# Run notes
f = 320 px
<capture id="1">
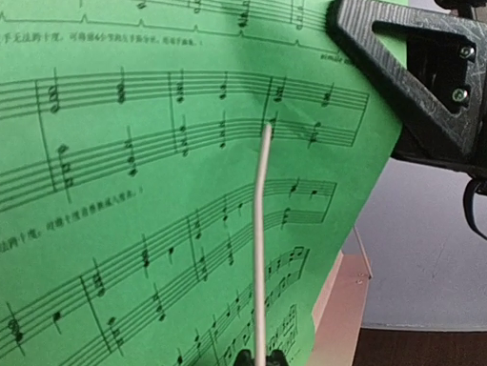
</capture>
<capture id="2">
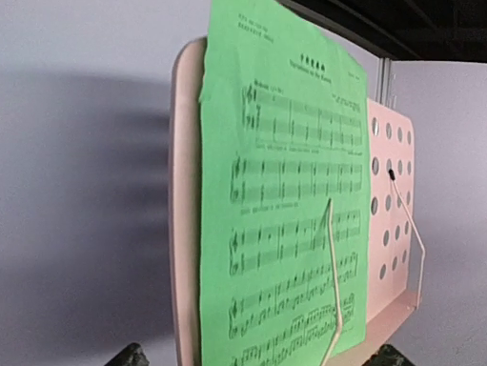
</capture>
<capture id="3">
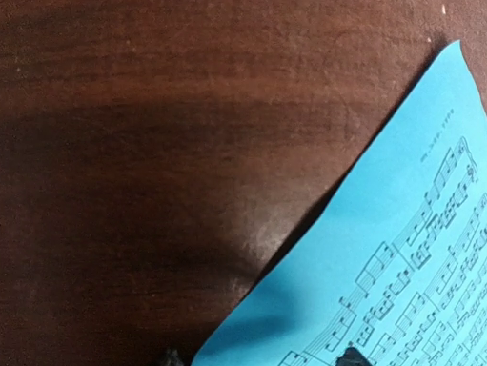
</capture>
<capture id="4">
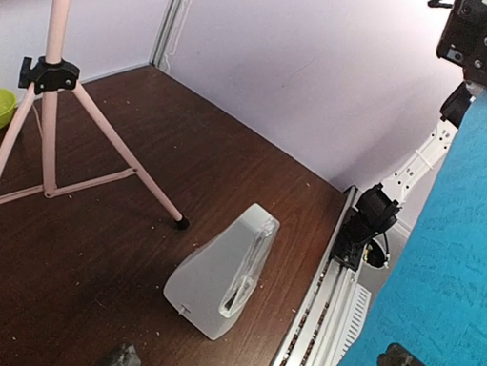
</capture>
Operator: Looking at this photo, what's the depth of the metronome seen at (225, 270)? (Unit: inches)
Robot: About 13.9 inches
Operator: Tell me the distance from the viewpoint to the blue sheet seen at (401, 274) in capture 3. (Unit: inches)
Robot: About 4.6 inches
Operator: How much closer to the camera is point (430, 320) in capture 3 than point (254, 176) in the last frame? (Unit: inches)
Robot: 23.3 inches
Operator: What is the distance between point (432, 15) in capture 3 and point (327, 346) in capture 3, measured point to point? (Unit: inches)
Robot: About 5.6 inches
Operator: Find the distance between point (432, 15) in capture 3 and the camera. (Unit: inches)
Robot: About 4.2 inches
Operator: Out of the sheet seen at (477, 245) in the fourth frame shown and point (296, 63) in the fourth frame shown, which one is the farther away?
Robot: Point (296, 63) in the fourth frame shown
